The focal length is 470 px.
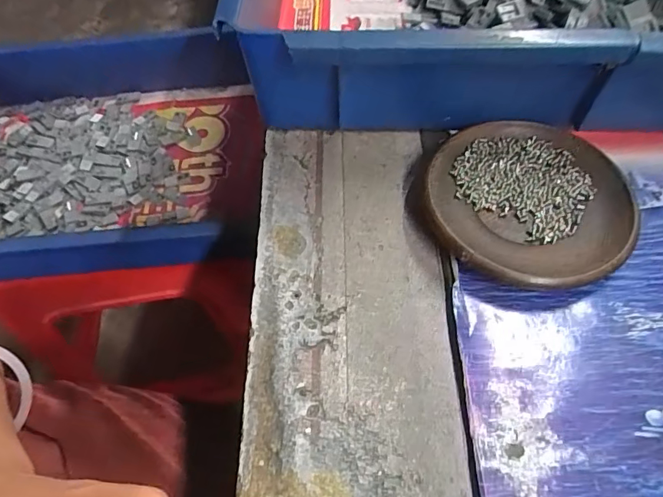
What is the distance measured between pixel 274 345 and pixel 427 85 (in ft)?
0.544

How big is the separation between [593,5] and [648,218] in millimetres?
143

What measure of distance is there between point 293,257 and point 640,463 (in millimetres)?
187

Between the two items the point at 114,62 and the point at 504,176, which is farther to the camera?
the point at 114,62

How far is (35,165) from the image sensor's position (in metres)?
0.513

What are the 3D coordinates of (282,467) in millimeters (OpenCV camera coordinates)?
(-22, 96, 205)

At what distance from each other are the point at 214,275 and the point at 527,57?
1.211 ft

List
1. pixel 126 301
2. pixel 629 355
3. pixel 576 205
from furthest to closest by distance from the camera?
pixel 126 301, pixel 576 205, pixel 629 355

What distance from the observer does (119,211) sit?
48.9cm

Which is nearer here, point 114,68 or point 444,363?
point 444,363

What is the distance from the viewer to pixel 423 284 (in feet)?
0.826

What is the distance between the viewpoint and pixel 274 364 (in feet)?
0.753

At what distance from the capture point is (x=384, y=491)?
199 millimetres

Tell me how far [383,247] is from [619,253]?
0.394 feet

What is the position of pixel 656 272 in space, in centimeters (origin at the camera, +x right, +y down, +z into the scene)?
(17.4, 1.3, 25.1)

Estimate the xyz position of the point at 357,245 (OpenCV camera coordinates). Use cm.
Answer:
(1.5, -0.2, 26.6)

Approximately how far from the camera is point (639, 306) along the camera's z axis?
0.241 meters

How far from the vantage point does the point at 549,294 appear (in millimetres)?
242

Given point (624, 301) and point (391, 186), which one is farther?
point (391, 186)

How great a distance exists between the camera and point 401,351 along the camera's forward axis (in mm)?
231

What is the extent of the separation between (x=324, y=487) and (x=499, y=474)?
0.243 ft

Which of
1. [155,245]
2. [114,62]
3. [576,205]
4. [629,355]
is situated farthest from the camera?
[114,62]

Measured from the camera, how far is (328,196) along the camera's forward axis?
0.282 m
